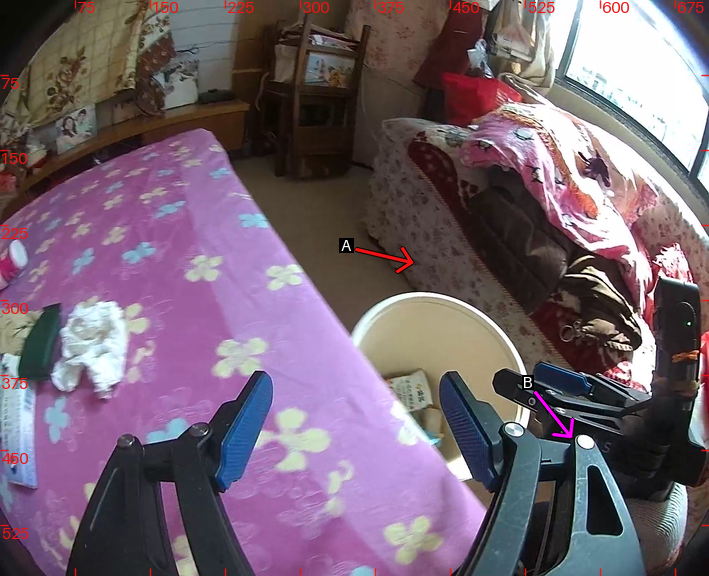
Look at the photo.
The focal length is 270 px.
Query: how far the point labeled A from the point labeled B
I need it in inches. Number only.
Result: 31.7
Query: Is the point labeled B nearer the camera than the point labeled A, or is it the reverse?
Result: point labeled B
